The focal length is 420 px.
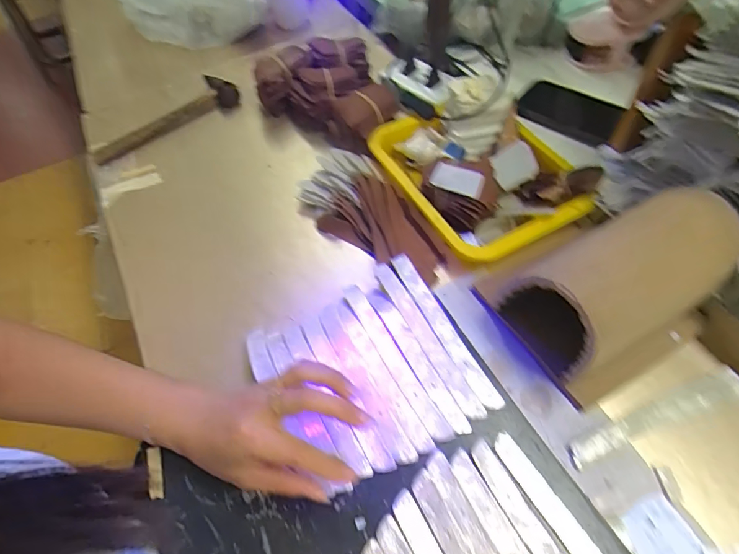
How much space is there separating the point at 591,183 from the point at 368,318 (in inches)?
12.06

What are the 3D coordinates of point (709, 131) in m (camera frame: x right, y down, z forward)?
(0.315, -0.135, 0.394)

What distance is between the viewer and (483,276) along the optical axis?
487 millimetres

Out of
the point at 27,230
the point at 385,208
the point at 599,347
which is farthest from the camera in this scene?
the point at 27,230

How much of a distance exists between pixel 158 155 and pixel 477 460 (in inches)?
23.88

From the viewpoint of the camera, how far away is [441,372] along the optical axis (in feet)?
1.262

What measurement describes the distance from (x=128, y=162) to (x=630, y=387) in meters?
0.710

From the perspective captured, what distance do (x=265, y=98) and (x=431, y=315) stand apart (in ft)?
1.453

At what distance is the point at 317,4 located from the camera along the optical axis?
826 mm

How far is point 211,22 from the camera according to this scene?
77.4 cm

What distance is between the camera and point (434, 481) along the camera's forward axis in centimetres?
33.8

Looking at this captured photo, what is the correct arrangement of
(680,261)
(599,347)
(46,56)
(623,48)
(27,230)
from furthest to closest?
(46,56) → (27,230) → (623,48) → (599,347) → (680,261)

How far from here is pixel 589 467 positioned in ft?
1.232

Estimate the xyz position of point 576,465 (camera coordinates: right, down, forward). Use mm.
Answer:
(184, 167, 376)

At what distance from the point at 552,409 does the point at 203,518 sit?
32.3 centimetres

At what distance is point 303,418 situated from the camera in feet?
1.199

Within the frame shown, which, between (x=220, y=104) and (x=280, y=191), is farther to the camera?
(x=220, y=104)

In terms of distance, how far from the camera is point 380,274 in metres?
0.469

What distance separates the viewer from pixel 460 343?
1.315 ft

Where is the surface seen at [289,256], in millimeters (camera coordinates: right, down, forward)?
(-99, -26, 527)

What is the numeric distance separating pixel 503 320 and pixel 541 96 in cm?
37.3

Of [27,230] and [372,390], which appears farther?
[27,230]

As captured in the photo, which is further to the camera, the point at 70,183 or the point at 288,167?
the point at 70,183
